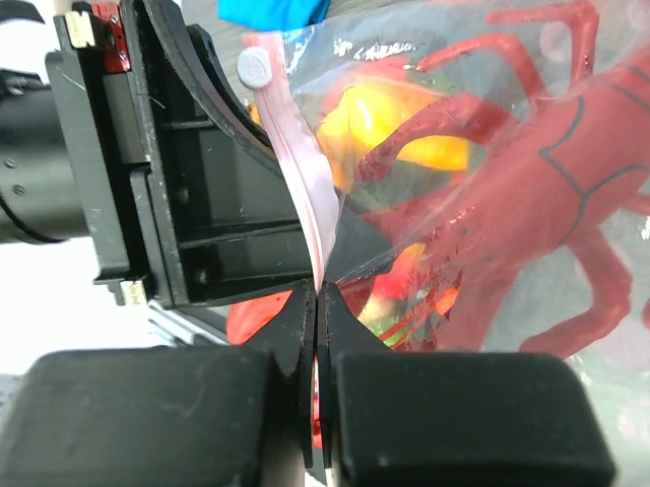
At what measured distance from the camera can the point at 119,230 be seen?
0.12 meters

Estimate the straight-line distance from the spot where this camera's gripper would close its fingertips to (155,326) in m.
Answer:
0.77

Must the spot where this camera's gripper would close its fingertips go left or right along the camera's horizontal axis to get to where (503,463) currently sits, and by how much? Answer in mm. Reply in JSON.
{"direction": "right", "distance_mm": 16}

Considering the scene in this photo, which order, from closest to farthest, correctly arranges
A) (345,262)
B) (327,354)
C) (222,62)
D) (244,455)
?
(244,455), (327,354), (345,262), (222,62)

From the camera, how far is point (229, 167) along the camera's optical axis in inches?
5.35

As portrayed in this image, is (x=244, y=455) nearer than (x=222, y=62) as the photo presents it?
Yes

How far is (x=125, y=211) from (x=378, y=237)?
8.9 cm

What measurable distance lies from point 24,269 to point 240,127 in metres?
0.75

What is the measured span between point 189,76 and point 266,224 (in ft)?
0.18

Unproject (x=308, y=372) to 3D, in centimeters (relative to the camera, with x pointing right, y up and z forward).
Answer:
(-0.3, -2.5, 7.5)

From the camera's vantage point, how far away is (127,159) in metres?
0.12

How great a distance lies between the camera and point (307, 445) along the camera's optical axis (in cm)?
7.5

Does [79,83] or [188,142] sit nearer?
[79,83]

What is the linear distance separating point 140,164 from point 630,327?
30.8 centimetres

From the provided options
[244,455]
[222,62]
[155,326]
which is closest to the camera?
[244,455]

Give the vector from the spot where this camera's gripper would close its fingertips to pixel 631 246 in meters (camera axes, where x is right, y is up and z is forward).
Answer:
(0.205, 0.016, 0.112)

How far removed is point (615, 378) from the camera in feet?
0.89

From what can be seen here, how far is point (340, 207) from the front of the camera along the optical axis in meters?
0.15

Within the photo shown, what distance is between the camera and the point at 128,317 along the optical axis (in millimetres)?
822

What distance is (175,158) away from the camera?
127 millimetres

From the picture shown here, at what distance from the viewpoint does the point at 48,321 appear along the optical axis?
71.8cm

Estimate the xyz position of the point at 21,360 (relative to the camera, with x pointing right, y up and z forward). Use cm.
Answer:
(-53.9, -20.8, 69.6)

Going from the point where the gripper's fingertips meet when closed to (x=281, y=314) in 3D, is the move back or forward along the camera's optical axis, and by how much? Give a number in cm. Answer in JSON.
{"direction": "back", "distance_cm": 4.3}

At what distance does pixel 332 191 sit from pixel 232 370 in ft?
0.38

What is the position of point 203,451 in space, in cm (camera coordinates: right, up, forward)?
(-0.9, -1.6, 3.0)

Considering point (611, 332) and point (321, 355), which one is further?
point (611, 332)

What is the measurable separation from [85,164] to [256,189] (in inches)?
2.06
